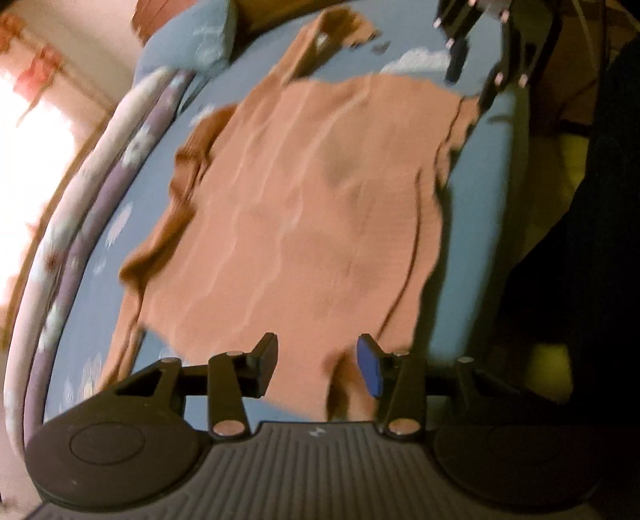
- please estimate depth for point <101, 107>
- About 1642 mm
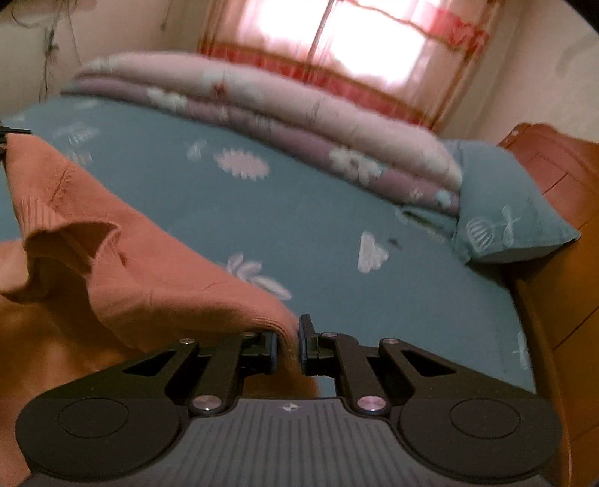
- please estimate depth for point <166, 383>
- About 62 mm
